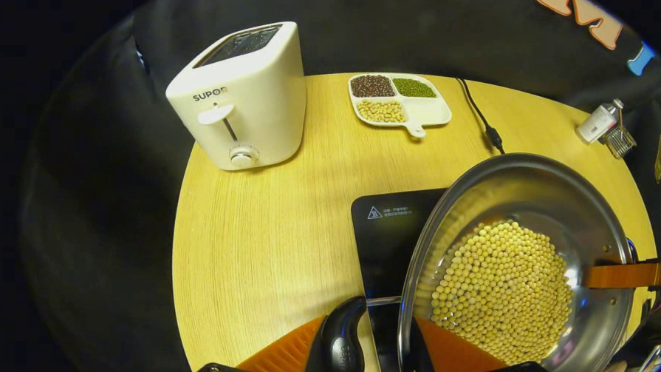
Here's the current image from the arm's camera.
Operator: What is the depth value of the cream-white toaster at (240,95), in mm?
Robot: 169
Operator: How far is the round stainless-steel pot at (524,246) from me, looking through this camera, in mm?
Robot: 164
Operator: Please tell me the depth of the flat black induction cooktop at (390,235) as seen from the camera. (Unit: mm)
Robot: 190
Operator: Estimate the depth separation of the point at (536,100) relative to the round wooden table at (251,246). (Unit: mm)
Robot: 161
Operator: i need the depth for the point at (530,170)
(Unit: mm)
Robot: 141
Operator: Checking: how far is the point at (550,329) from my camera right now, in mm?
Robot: 109
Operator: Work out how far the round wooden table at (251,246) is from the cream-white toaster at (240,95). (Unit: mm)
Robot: 162
